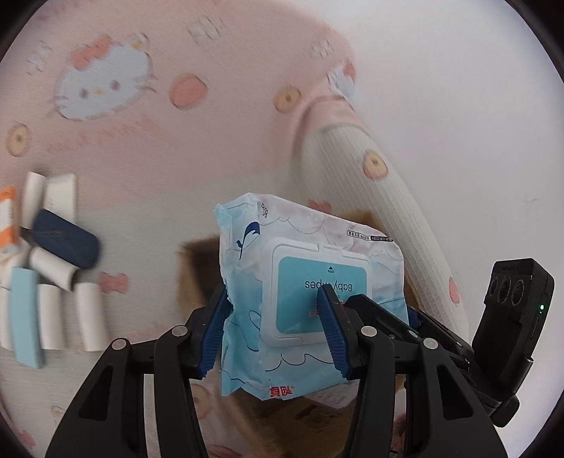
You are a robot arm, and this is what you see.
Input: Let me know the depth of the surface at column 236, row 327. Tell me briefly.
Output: 115 mm from the camera.
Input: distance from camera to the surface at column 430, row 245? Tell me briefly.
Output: Its depth is about 297 mm.
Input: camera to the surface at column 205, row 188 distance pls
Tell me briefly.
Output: It's 389 mm away.
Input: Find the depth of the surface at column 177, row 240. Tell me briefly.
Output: I'd estimate 339 mm.
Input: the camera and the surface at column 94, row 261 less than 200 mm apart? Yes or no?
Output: no
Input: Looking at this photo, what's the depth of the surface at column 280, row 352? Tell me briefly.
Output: Maybe 115 mm.
